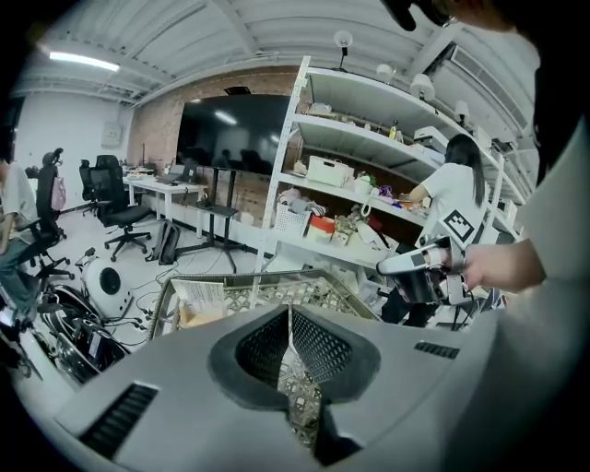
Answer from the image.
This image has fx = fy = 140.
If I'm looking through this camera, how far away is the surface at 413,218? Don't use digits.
Eighty centimetres
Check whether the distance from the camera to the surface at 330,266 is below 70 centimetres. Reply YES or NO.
NO
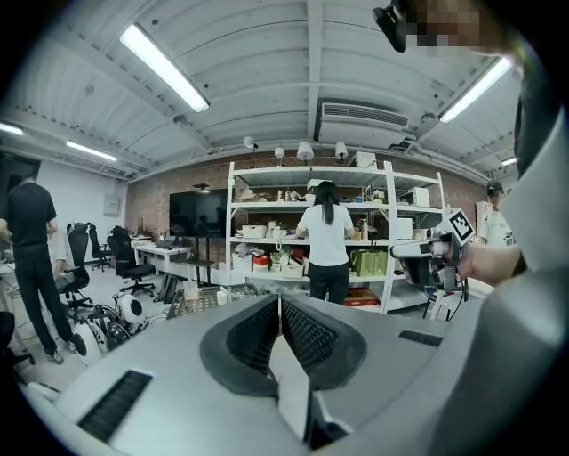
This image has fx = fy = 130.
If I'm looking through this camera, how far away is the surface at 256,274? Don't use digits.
One hundred fifty-five centimetres
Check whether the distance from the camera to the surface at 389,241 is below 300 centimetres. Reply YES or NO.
YES
